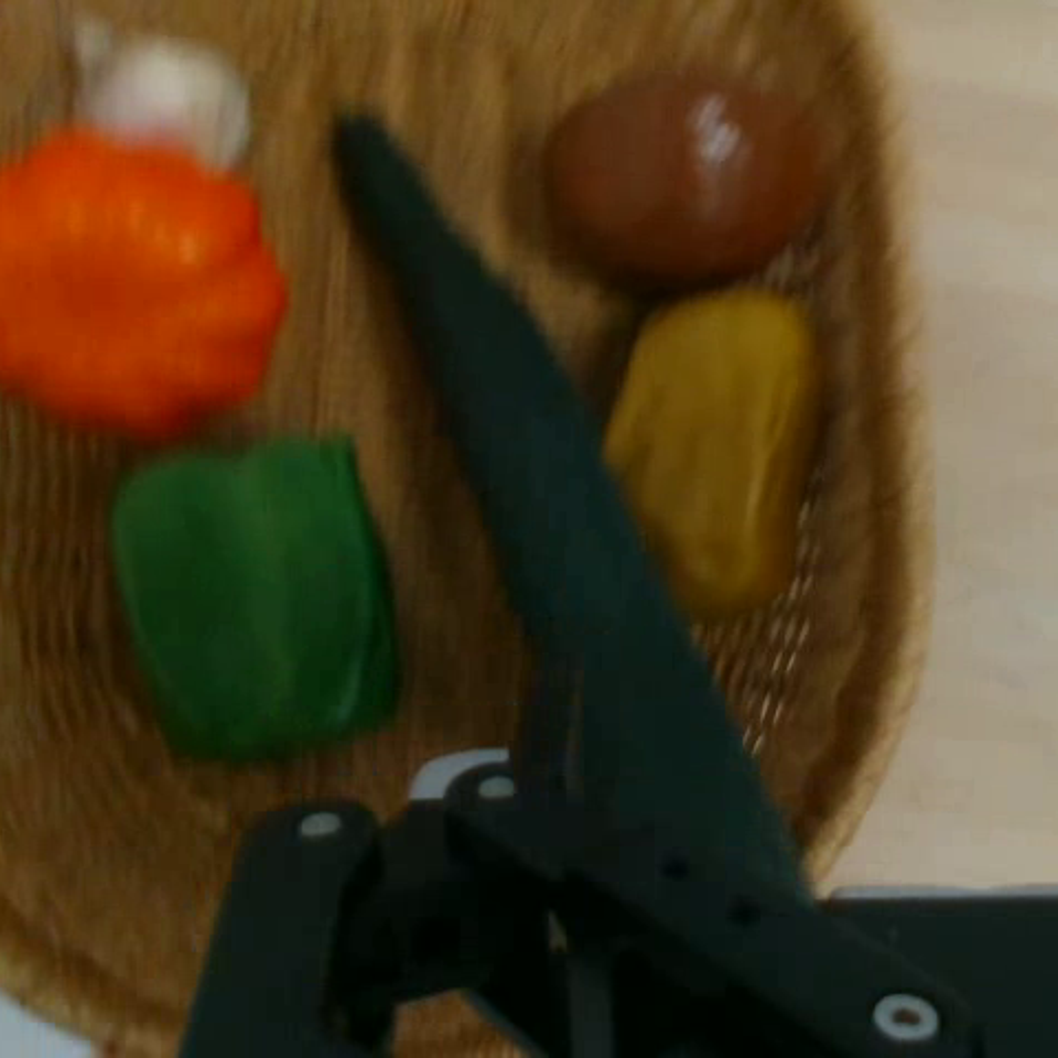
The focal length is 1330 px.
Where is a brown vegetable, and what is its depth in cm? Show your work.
Pixel: (682, 175)
Edge pixels: (545, 189), (831, 173)
Size in the image = √((831 - 545)² + (189 - 173)²) = 286 px
Actual size ≈ 8.1 cm
Depth = focal length × actual size / size in the image = 1330 × 8.1 / 286 = 37.7 cm
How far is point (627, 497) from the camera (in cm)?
34.1
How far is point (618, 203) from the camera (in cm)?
36.5
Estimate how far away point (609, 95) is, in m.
0.367
